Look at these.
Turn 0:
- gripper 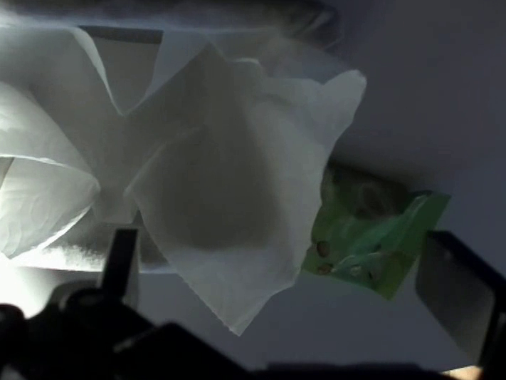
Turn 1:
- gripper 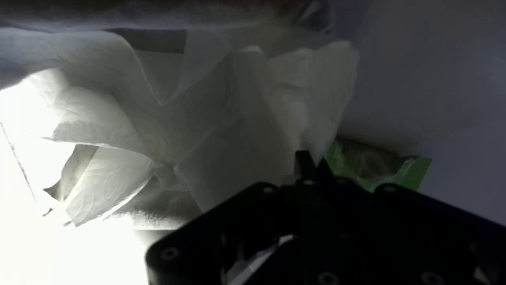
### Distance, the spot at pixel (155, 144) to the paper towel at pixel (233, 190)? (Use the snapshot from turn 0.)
Approximately 6.4cm

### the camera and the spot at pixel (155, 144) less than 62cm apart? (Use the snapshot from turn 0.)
Yes

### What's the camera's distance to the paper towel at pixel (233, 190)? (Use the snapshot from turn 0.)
Approximately 28.8cm

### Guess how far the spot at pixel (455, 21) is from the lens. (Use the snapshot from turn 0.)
Approximately 31.7cm

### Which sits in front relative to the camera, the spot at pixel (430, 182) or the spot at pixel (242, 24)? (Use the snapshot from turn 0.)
The spot at pixel (242, 24)

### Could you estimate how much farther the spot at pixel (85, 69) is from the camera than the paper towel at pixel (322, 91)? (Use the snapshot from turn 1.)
Approximately 2.7cm

